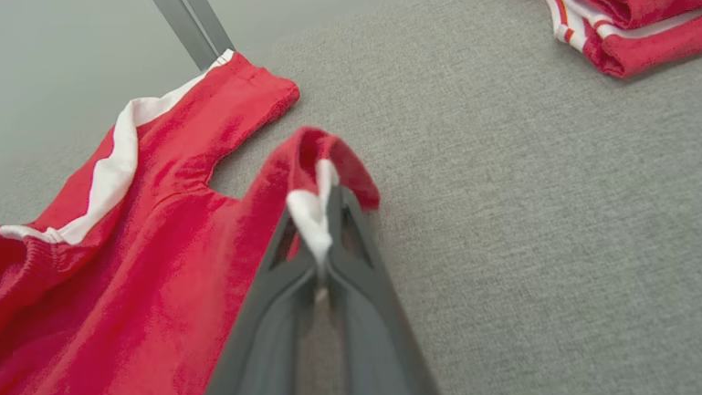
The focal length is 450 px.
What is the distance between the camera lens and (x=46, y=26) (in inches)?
26.31

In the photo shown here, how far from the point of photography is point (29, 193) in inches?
14.31

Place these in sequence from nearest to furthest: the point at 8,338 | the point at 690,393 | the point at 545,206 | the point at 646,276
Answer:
the point at 690,393, the point at 646,276, the point at 545,206, the point at 8,338

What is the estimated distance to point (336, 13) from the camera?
714 millimetres

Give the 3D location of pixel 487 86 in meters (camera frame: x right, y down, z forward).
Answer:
(0.077, -0.063, 0.258)

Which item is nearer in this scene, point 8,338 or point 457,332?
point 457,332

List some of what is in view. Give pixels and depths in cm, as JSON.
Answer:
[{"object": "cloth", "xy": [104, 312], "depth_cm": 21.5}]

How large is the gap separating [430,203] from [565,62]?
0.378 ft

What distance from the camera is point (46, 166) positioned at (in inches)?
15.36

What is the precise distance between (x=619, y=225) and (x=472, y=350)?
0.075 metres

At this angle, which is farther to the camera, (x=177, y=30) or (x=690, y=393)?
(x=177, y=30)

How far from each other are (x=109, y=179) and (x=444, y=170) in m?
0.209

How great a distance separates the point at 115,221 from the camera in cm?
26.9

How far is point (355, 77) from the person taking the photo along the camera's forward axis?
12.19 inches

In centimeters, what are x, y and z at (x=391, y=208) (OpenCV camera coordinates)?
(2.0, 0.5, 22.2)

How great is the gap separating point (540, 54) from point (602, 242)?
0.128m

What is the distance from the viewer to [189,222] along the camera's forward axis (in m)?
0.246

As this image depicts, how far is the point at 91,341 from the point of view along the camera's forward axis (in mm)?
210
